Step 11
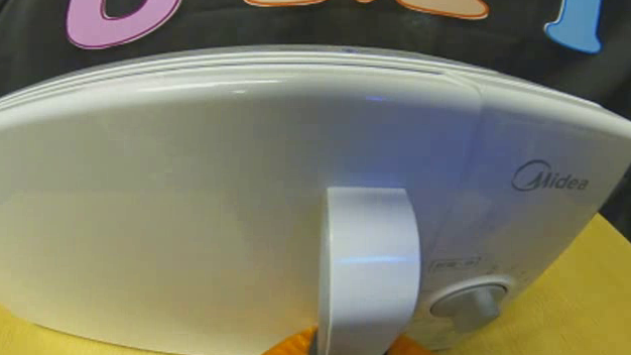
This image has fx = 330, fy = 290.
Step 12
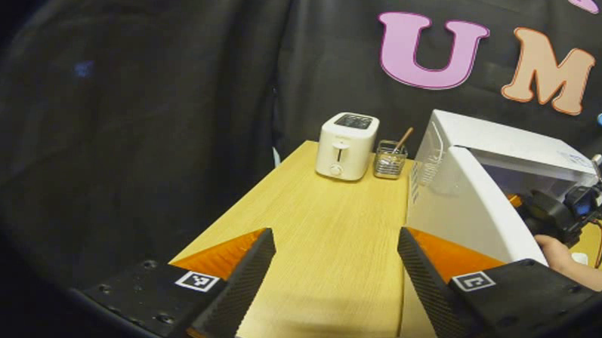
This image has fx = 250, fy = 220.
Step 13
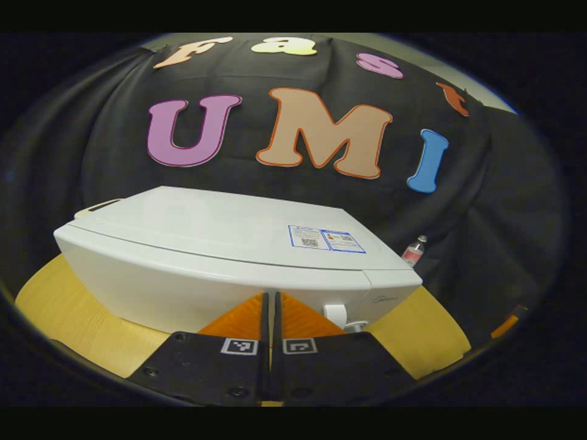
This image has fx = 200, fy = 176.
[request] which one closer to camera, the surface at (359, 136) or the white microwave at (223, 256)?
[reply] The white microwave at (223, 256)
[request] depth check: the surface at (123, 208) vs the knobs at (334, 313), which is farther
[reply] The surface at (123, 208)
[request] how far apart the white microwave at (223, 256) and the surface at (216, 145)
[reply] 17.0 in
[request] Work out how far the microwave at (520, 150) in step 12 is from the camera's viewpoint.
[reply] 10.6 in
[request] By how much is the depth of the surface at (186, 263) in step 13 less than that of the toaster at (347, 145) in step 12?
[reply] 15.5 in
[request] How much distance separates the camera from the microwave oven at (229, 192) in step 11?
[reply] 3.5 in
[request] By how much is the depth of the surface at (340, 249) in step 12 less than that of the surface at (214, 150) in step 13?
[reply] 3.4 in
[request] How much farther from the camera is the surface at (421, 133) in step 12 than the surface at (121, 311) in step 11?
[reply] 20.0 in
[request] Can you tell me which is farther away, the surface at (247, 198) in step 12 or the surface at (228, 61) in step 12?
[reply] The surface at (228, 61) in step 12
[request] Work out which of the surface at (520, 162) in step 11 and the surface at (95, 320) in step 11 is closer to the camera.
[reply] The surface at (520, 162) in step 11
